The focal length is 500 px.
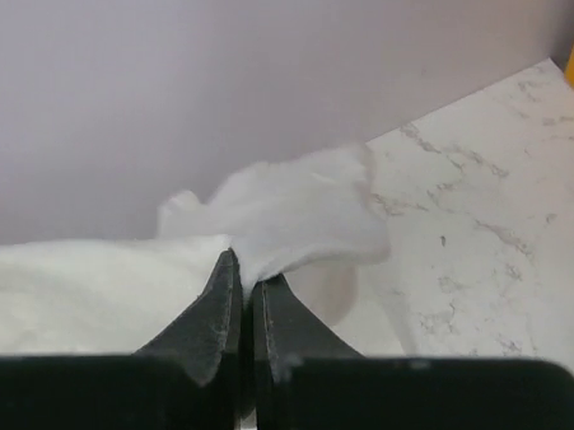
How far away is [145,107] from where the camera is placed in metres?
0.534

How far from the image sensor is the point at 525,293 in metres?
0.523

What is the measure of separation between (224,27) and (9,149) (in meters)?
0.274

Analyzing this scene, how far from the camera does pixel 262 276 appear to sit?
12.1 cm

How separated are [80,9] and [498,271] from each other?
0.489 meters

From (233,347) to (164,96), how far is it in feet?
1.602

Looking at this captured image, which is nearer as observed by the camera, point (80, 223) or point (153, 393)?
point (153, 393)

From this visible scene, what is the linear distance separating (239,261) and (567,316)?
47.0 cm

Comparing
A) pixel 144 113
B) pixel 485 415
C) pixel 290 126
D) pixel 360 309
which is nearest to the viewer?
pixel 485 415

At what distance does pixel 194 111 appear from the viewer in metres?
0.556

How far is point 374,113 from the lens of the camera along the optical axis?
2.104ft

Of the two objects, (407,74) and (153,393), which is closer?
(153,393)

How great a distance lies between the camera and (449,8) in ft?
1.763

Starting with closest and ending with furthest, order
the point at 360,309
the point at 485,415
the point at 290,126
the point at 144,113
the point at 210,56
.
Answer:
1. the point at 485,415
2. the point at 210,56
3. the point at 144,113
4. the point at 360,309
5. the point at 290,126

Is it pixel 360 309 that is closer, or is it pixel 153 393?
pixel 153 393

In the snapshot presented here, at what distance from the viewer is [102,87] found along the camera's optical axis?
1.631 feet

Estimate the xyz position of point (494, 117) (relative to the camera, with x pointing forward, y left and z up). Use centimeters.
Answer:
(63.0, -25.8, 12.2)

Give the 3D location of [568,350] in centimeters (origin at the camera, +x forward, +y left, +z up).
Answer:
(48.7, -26.4, -12.7)

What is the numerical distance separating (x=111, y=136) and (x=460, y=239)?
41.2 centimetres

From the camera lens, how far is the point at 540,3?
56.6cm

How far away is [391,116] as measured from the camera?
65.4 cm

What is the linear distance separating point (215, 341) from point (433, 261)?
52.1 cm

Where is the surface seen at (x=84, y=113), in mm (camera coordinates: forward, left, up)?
(518, 218, 109)
